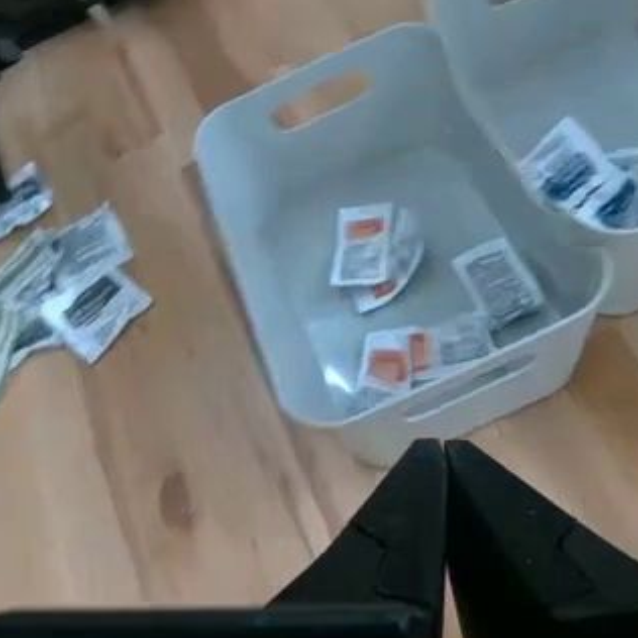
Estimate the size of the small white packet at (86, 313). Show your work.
Physical size ≈ 5.2 cm
Opposite edges: (62, 338), (124, 275)
Apparent size = √((124 − 62)² + (338 − 275)²) = 88 px
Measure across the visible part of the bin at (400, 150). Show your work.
Physical size ≈ 20.4 cm
Opposite edges: (322, 60), (484, 423)
Apparent size = √((484 − 322)² + (423 − 60)²) = 398 px
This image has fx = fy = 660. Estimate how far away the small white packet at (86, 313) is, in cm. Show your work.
Depth = focal length × physical size ÷ apparent size = 660 × 5.2 ÷ 88 = 39.0 cm
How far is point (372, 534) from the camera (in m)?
0.071
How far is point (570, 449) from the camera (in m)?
0.300
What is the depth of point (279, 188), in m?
0.384
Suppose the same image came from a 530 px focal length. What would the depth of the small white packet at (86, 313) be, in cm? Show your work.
Depth = focal length × physical size ÷ apparent size = 530 × 5.2 ÷ 88 = 31.3 cm
